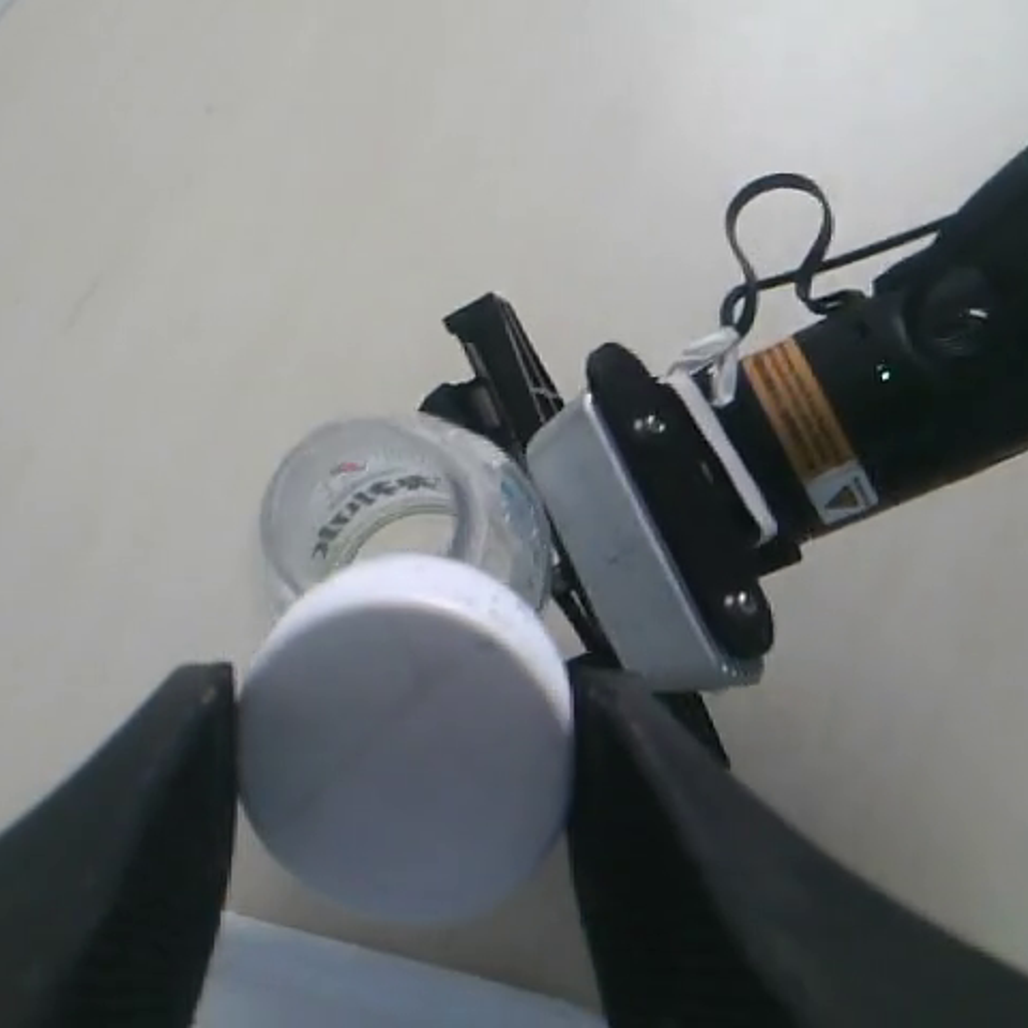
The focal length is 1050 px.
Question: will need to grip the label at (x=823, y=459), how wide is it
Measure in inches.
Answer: 0.6 inches

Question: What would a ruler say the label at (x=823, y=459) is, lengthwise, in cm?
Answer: 4.9 centimetres

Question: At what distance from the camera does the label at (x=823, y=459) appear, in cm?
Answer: 27.2 centimetres

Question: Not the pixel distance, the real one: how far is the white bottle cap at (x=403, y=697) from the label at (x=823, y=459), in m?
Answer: 0.197 metres

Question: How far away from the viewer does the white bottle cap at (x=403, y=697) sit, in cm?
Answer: 11.0 centimetres

